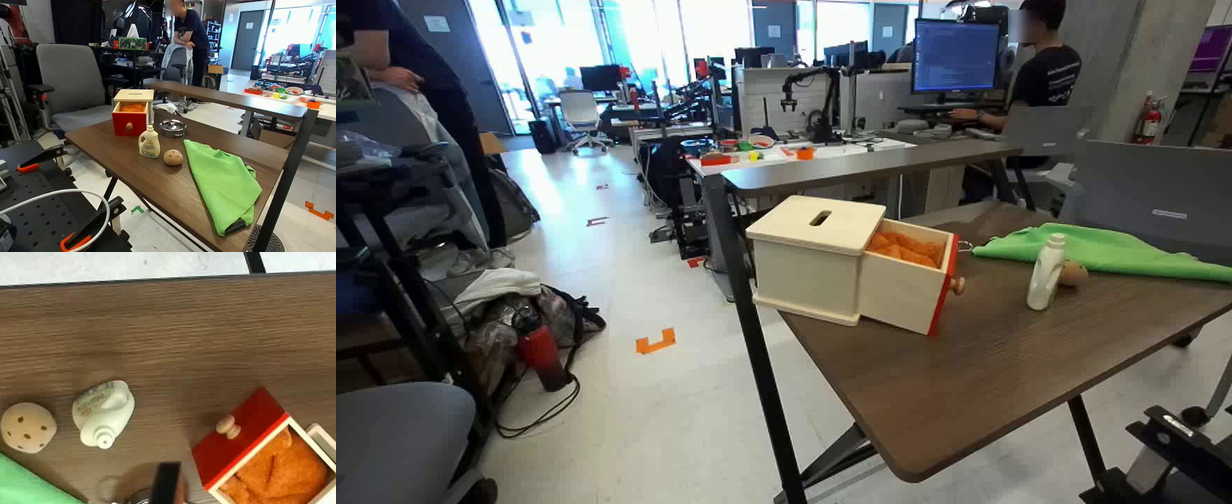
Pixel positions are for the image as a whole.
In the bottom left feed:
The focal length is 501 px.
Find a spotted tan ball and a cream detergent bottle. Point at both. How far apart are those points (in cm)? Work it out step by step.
Spotted tan ball: at (29, 428), depth ≈ 48.7 cm
Cream detergent bottle: at (104, 413), depth ≈ 47.7 cm
Offset across the image ≈ 7.7 cm
Depth offset = 48.7 - 47.7 = 1.0 cm
Straight-line distance = √(offset across the image² + depth offset²) = √(7.7² + 1.0²) = 7.8 cm
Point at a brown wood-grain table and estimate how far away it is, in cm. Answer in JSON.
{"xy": [209, 328], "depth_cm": 52.4}
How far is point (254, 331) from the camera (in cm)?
53.8
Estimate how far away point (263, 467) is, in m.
0.534
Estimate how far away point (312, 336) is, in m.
0.560
